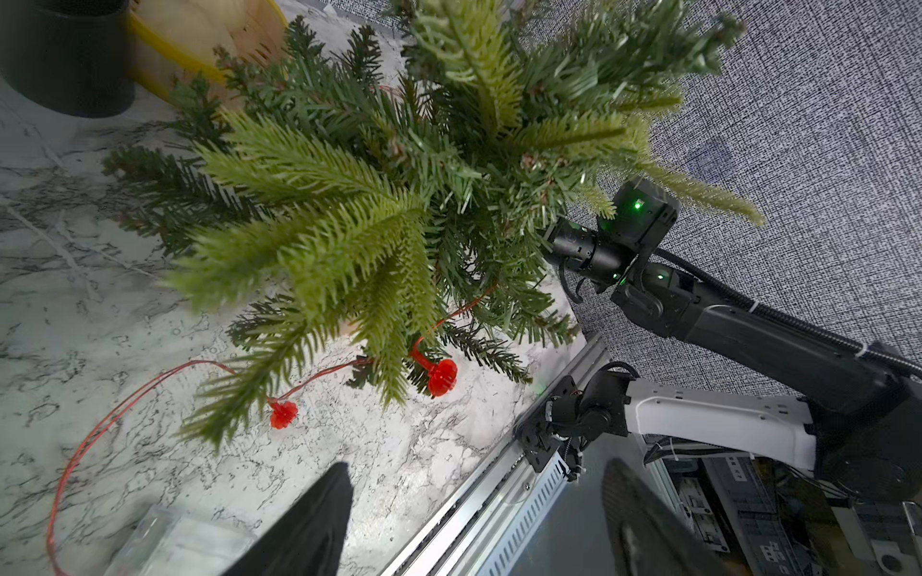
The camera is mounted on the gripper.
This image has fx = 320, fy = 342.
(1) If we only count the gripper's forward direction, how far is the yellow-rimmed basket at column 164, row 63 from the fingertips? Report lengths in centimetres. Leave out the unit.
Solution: 29.3
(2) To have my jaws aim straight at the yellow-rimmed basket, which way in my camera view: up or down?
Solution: up
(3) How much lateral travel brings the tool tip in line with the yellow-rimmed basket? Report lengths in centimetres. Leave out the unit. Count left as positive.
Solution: 28.2
